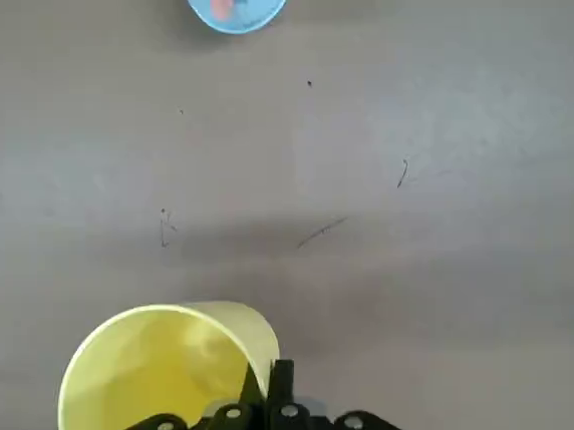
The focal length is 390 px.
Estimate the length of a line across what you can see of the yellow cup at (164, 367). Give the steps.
Real size ≈ 8.6 cm
Edges: (59, 392), (277, 341)
Size in pixels = √((277 - 59)² + (392 - 341)²) = 224 px
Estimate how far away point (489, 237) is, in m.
0.285
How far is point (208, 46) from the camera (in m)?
0.295
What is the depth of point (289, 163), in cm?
30.0
